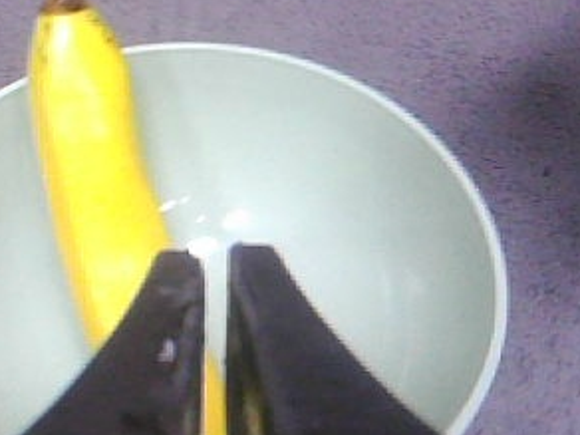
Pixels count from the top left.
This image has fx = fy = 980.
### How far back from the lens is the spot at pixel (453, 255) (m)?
approx. 0.332 m

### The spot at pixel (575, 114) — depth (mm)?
approx. 504 mm

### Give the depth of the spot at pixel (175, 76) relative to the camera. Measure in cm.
approx. 38.3 cm

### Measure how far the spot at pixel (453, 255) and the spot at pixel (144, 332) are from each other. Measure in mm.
approx. 249 mm

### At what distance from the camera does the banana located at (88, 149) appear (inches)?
approx. 13.3 in

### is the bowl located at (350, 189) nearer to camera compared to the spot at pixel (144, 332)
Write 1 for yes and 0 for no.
0

